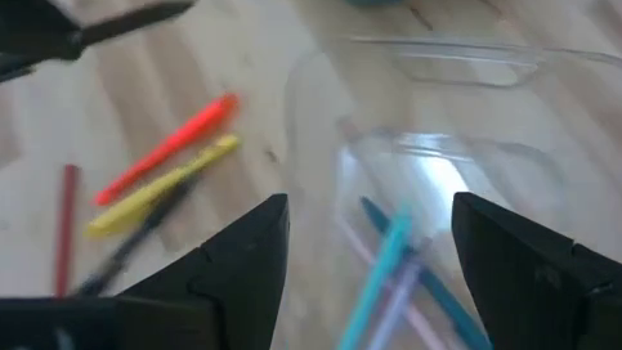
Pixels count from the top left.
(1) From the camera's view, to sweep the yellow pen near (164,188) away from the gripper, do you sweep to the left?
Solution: Yes
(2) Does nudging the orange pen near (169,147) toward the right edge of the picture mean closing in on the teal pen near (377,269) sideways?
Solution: Yes
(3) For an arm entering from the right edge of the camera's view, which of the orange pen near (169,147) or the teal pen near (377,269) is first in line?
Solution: The teal pen
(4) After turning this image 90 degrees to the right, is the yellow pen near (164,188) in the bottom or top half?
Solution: Top
